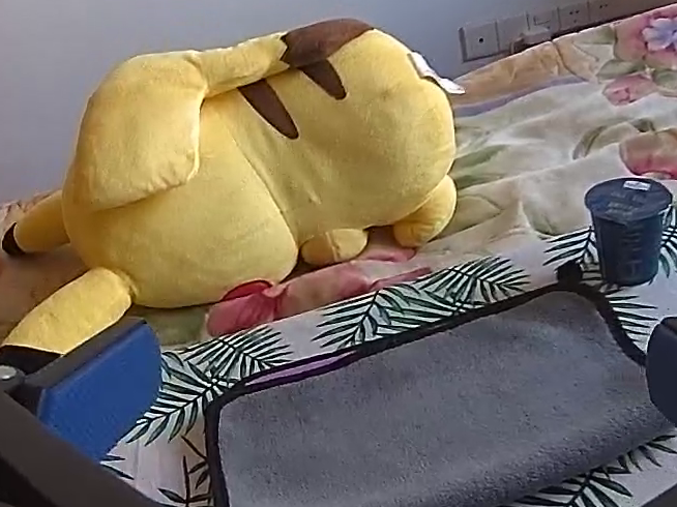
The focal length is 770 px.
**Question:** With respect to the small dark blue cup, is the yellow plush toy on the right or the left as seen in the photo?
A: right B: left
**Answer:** B

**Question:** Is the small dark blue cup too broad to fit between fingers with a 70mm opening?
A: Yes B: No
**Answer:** B

